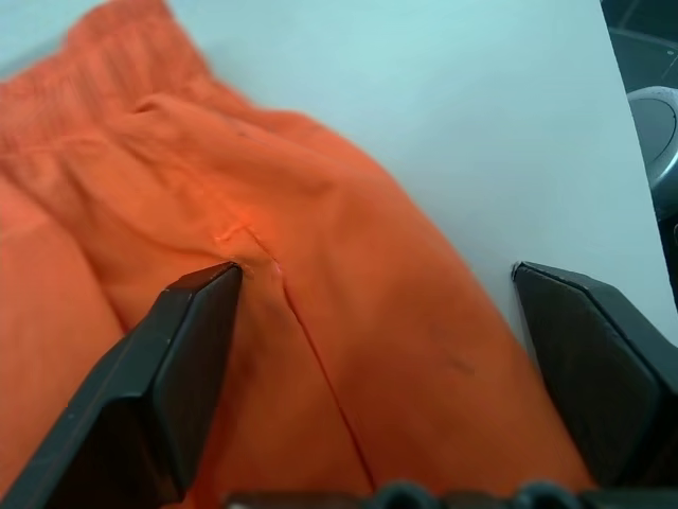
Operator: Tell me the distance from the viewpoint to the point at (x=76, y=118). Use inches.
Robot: 4.5 inches
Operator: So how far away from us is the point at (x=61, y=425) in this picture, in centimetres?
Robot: 5.4 centimetres
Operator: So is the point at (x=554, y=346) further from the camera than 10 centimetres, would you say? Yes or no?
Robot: no
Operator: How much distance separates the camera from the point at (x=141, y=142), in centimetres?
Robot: 10.9 centimetres
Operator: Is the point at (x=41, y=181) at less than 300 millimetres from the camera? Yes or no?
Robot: yes
